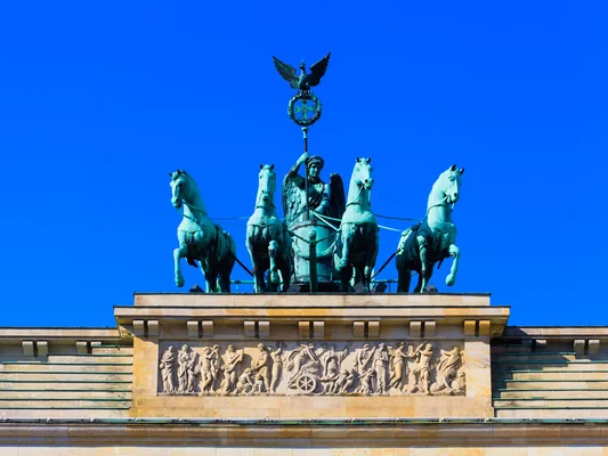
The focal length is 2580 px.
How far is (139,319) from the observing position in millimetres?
45861

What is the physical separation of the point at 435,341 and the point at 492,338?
104cm

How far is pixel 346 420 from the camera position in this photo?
45278 millimetres

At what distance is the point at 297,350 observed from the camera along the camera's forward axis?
4600 cm

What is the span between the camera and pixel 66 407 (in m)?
45.6

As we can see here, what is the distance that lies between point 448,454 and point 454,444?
211 millimetres

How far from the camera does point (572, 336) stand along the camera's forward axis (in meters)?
46.2

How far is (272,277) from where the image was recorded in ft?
156

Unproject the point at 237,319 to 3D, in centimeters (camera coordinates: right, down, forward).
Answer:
(-118, 163, 4594)

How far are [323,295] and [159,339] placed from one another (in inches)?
119

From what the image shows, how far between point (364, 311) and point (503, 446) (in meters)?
3.45

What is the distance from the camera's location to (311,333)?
151 ft

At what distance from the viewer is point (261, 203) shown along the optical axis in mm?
47317

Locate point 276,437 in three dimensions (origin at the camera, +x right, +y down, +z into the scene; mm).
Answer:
(-478, 3651, 45066)

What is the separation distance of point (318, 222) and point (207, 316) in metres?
5.91

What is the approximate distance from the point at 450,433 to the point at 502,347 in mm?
2240

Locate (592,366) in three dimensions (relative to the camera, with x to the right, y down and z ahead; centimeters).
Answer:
(516, 248, 4616)

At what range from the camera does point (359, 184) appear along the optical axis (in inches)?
1859
